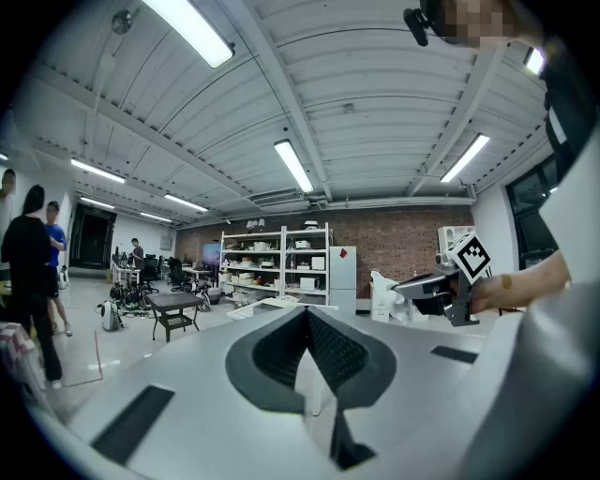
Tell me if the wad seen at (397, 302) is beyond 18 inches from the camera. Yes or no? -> no
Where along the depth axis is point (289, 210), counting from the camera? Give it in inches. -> Roughly 149 inches.
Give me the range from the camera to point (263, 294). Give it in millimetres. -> It's roughly 3535 millimetres from the lens.
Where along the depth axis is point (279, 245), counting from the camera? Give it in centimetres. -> Looks like 366 centimetres.
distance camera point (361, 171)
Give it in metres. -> 2.48 metres, roughly.
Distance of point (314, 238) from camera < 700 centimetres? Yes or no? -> yes
